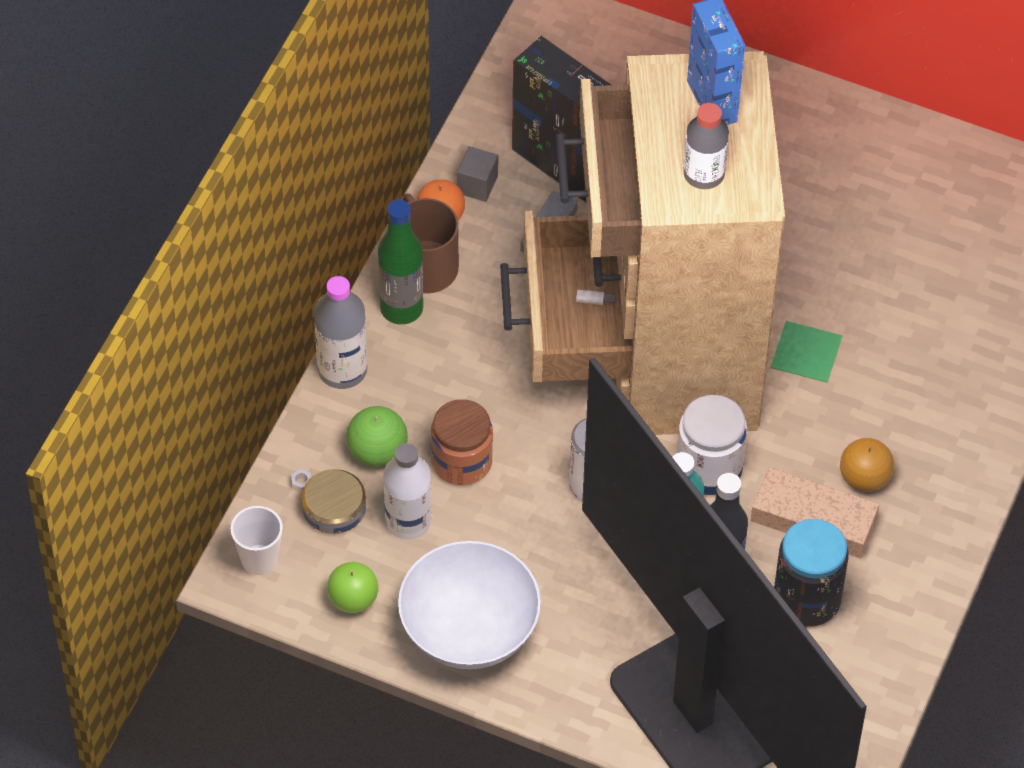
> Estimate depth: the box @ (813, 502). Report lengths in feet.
16.2 ft
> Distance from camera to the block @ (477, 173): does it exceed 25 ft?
nope
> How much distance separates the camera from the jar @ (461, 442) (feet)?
16.1 ft
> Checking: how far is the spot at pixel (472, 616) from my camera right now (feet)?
16.0 ft
